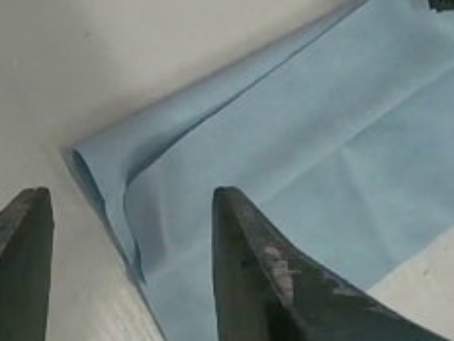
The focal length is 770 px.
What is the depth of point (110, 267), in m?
0.183
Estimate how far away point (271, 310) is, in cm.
8.7
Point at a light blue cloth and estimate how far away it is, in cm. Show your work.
Pixel: (370, 128)
Endpoints: (260, 52), (382, 276)
Span in the image = sqrt((382 - 260)**2 + (276 - 52)**2) = 255 px
Real span ~ 6.9 cm
Depth = focal length * real span / span in the image = 770 * 6.9 / 255 = 20.8 cm
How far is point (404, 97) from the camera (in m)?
0.224
